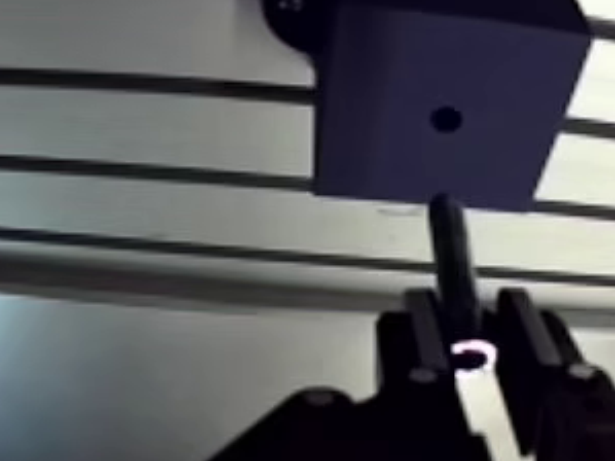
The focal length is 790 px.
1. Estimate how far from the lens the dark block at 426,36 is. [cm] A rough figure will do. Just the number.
22
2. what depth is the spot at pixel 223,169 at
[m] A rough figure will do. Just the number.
0.36
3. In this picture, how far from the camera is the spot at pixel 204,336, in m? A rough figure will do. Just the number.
0.42
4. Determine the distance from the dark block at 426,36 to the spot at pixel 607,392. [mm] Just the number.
120
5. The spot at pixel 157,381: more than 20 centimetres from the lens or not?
Yes.
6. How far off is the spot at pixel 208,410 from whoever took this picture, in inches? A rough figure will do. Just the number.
19
